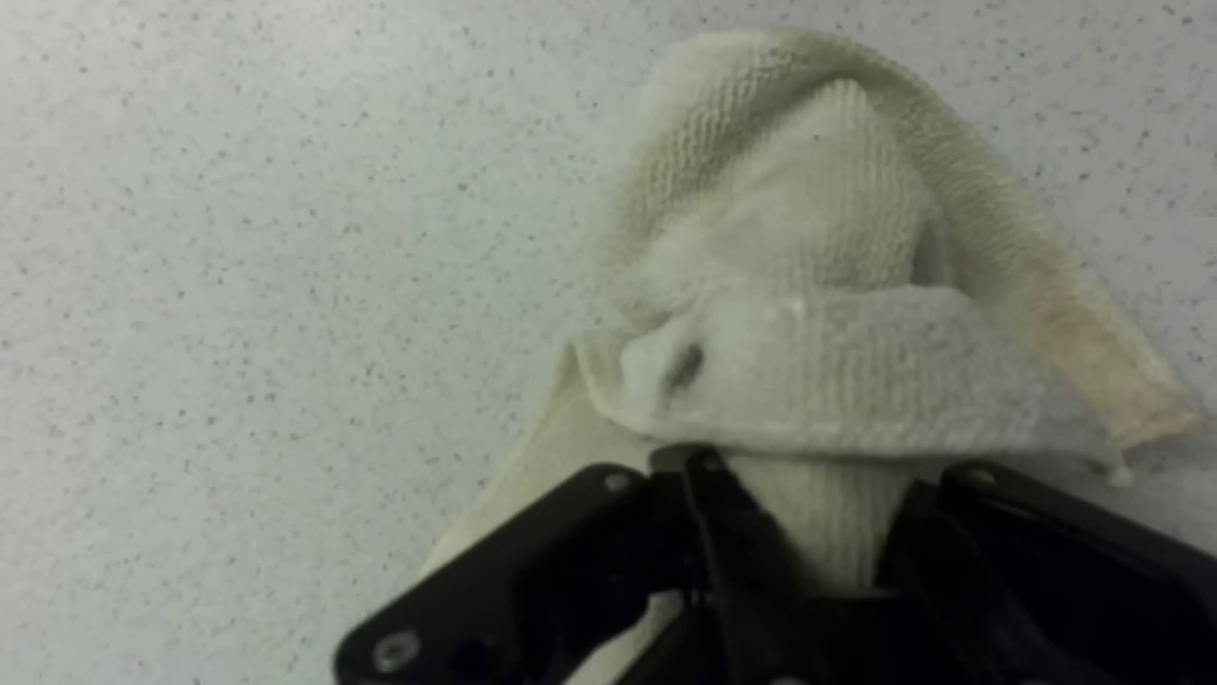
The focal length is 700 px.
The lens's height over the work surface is 7.2in.
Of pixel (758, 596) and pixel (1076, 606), pixel (758, 596) is higher.
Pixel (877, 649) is 3.4in above the work surface.
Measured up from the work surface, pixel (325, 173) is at 0.0in.
